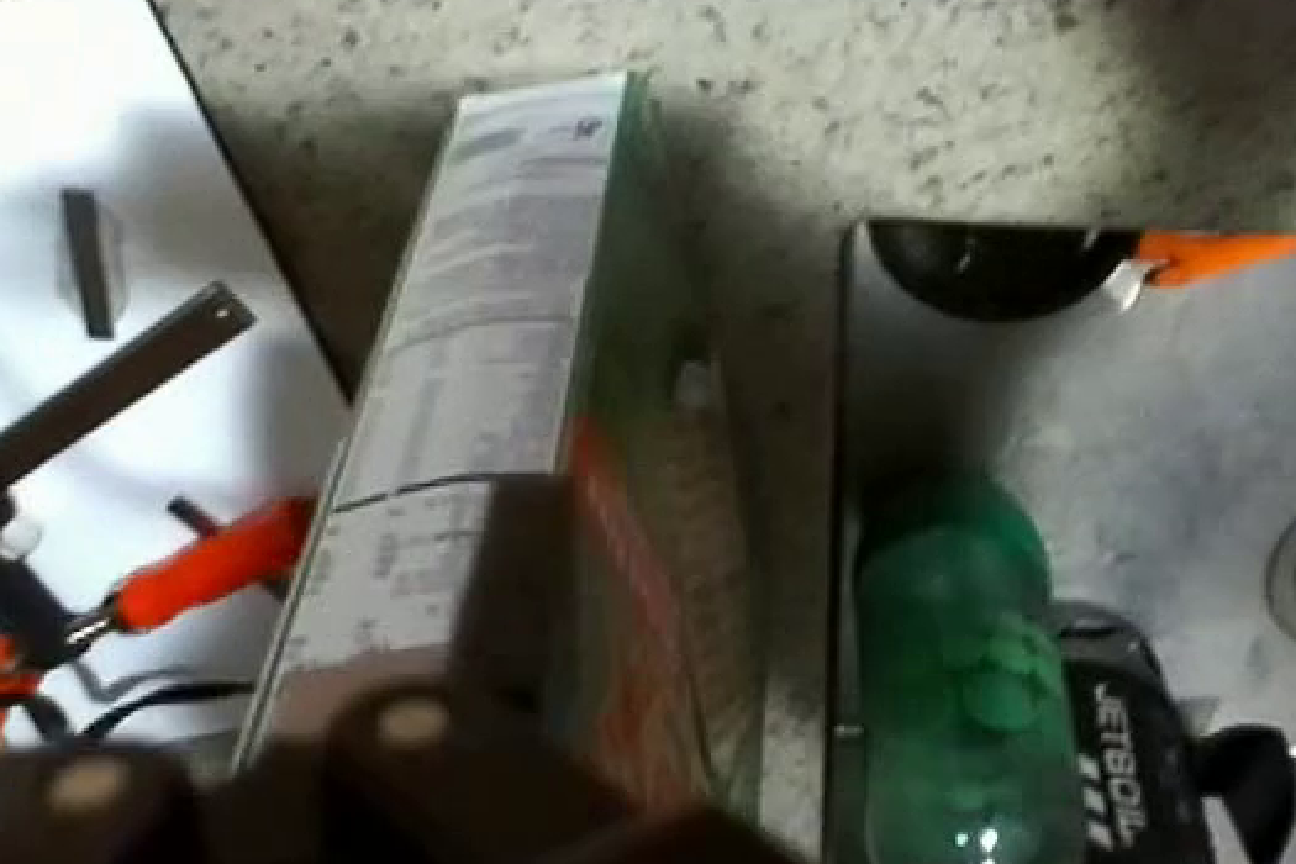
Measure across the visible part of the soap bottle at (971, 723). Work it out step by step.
Physical size ≈ 8.0 cm
Edge pixels: (865, 730), (1069, 717)
Size in pixels = sqrt((1069 - 865)^2 + (730 - 717)^2) = 204 px
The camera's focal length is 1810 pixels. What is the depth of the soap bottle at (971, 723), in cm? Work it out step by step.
Distance from the camera = focal length * physical size / size in pixels = 1810 * 8.0 / 204 = 71.0 cm
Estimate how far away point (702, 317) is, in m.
0.577
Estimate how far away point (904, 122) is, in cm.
54.7
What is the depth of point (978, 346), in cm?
78.0
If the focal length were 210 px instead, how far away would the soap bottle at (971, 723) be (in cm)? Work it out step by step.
Distance from the camera = focal length * physical size / size in pixels = 210 * 8.0 / 204 = 8.2 cm
